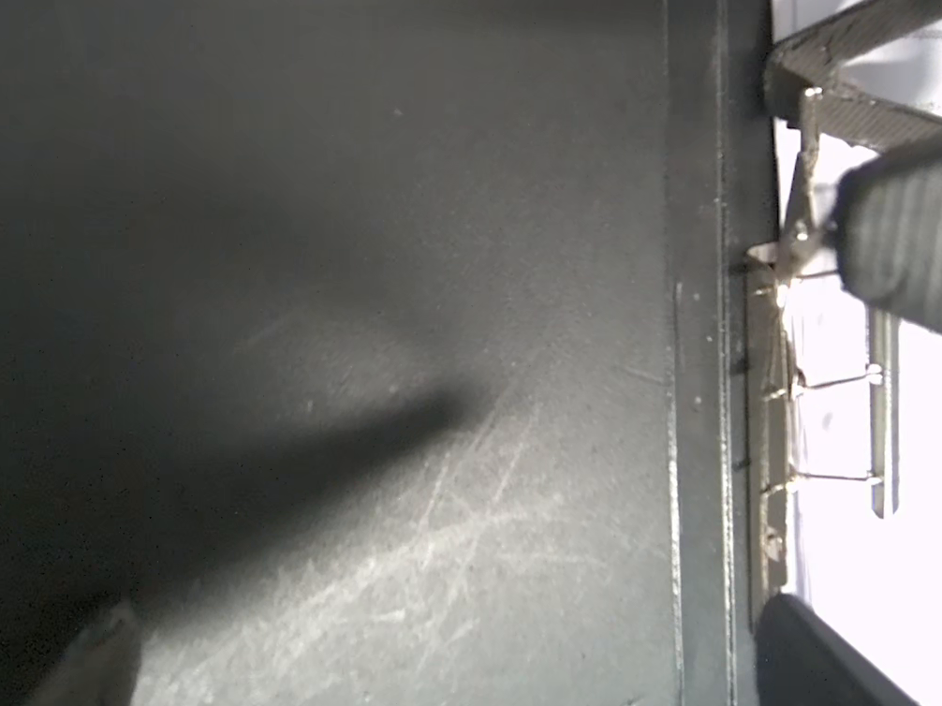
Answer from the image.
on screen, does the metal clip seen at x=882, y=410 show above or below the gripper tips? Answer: above
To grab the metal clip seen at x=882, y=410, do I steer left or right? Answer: right
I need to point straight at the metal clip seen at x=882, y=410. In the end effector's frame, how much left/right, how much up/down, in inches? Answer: 5.0 right, then 1.1 down
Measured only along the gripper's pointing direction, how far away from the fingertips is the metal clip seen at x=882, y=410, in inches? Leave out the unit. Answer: 3.3
